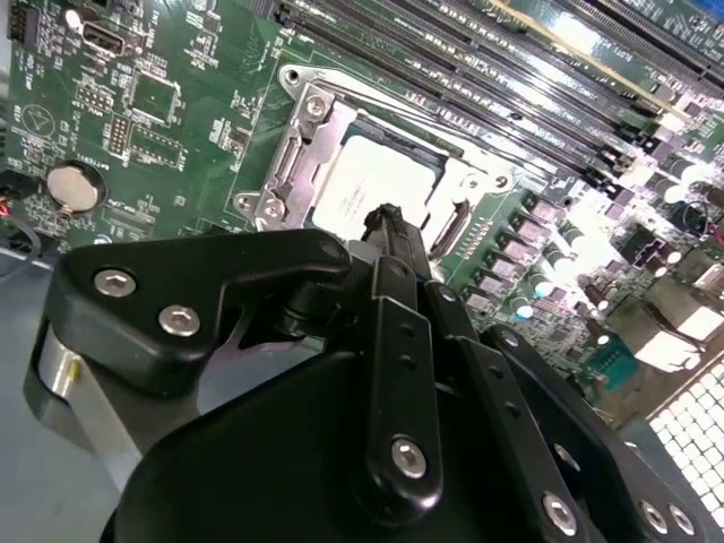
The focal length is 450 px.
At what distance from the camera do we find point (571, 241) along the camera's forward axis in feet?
0.645

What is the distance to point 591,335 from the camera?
0.233m

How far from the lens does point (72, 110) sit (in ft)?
0.573

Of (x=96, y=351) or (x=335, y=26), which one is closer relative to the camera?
(x=96, y=351)

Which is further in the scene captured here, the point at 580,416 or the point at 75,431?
the point at 580,416

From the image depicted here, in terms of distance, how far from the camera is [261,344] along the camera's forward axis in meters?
0.107

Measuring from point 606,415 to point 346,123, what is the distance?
197 millimetres

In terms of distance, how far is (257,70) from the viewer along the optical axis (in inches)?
6.59

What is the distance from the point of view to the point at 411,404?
7.4 centimetres

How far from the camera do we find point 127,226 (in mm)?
201

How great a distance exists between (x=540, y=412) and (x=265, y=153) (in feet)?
0.456

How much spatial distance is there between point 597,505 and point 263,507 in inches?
2.64

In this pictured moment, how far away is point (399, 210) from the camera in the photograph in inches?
6.67

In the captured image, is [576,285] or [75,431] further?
[576,285]

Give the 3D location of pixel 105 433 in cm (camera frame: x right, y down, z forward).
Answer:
(-4.0, 2.6, 6.9)

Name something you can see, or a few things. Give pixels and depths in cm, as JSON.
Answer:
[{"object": "cpu", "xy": [365, 182], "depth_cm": 18.2}]

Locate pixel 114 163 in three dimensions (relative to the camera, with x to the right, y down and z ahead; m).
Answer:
(-0.103, -0.044, 0.186)

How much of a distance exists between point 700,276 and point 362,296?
173mm
